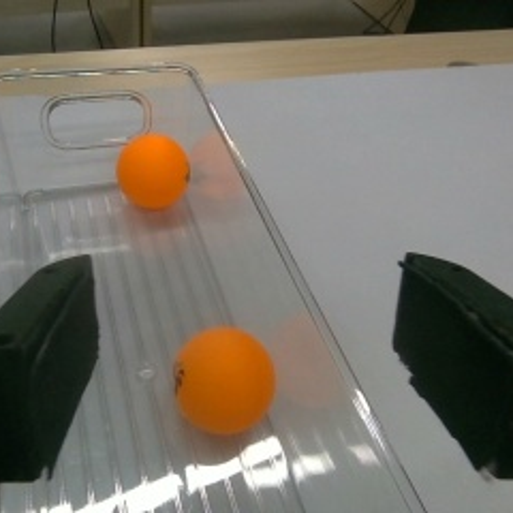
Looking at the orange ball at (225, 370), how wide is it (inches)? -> 1.5 in
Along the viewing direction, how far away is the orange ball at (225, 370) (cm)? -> 16.7 cm
